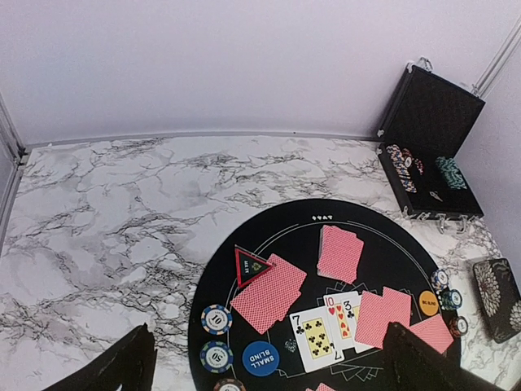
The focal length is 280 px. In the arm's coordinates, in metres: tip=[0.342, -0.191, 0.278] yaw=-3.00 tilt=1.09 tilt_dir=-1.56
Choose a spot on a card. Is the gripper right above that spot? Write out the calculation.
Card: pixel (319, 353)
Going straight down, the gripper lands at: (217, 366)
Offset right in the picture ≈ 0.141 m
Offset up in the picture ≈ 0.019 m
Picture right, in the arm's axes = (cos(yaw), sin(yaw)) = (cos(-3.00), sin(-3.00)) = (-0.990, -0.141)
Picture up, in the arm's axes = (-sin(yaw), cos(yaw)) = (0.141, -0.990)
Move = offset right · picture right + offset up · picture up = 0.141 · (-0.990, -0.141) + 0.019 · (0.141, -0.990) = (-0.137, -0.039) m
New position = tip + move = (0.342, -0.191) + (-0.137, -0.039) = (0.205, -0.230) m
Distance to move = √((-0.137)² + (-0.039)²) = 0.142 m
Lined up (within 0.02 m)? 0.142 ≥ 0.02, so no
